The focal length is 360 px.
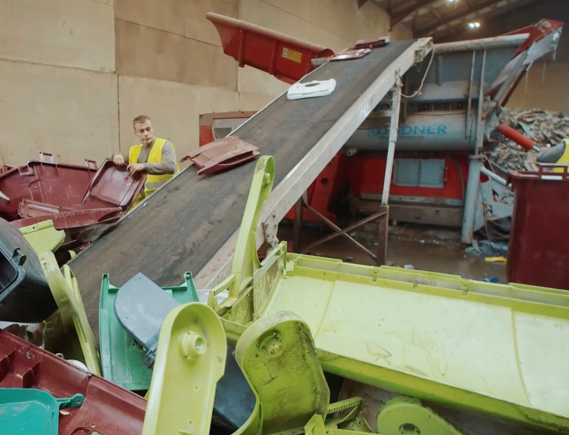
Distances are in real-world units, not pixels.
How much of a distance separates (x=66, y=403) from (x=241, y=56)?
14.6ft

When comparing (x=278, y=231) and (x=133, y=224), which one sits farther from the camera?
(x=278, y=231)

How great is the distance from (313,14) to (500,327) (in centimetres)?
930

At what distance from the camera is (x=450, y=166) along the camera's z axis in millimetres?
4680

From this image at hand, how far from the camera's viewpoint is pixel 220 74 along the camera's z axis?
6.77 m

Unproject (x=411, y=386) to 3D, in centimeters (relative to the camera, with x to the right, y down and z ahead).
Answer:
(40, 53, 112)

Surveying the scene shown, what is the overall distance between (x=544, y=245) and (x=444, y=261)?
1.54 metres

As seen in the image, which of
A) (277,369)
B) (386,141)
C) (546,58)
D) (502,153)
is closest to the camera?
(277,369)

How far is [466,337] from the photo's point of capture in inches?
51.8

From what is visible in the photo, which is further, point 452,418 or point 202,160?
point 202,160

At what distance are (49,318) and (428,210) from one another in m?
4.52

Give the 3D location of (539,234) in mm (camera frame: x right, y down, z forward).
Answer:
(1899, 128, 2666)

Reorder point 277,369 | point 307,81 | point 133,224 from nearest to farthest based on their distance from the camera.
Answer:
point 277,369
point 133,224
point 307,81

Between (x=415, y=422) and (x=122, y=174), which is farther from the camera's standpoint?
(x=122, y=174)

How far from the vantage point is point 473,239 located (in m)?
4.56

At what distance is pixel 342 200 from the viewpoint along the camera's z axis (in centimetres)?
543

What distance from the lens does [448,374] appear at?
121 cm

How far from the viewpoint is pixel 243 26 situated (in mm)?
4333

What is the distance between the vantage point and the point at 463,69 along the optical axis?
3.99 meters

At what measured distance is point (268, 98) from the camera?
8.06 meters

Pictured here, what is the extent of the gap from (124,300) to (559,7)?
52.2 ft

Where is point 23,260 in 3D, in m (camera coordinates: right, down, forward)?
(-0.84, 0.14, 1.17)

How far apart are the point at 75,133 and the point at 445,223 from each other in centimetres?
503
